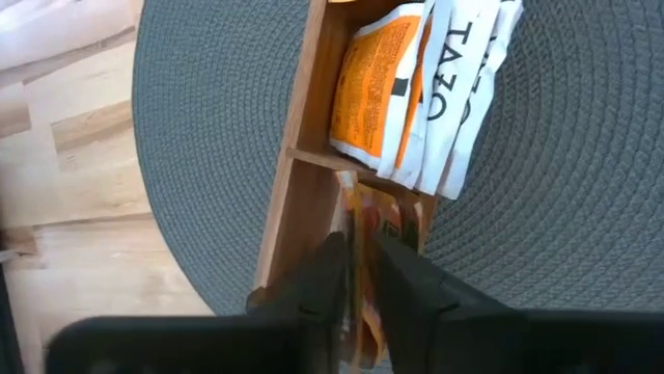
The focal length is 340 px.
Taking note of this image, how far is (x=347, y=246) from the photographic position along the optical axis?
0.099 m

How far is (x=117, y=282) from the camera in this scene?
0.990 feet

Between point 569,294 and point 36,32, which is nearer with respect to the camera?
point 569,294

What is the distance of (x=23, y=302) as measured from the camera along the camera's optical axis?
1.187ft

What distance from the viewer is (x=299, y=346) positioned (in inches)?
1.40

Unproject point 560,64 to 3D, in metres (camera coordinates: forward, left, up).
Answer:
(0.163, -0.113, 0.061)

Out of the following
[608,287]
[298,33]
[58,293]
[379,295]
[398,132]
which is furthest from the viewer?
[58,293]

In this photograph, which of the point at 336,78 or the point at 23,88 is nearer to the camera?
the point at 336,78

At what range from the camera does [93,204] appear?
301 mm

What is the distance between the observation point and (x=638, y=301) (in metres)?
0.162

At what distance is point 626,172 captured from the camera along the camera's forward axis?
15.8cm

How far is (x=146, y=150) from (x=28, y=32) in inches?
6.89

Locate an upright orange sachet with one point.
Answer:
[361, 224]

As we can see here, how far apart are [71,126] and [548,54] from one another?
14.47 inches

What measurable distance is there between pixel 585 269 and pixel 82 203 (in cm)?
38.4

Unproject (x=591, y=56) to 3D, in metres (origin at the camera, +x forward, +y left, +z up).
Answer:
(0.158, -0.125, 0.063)

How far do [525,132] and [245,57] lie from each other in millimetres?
177

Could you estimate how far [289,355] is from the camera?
0.036 metres
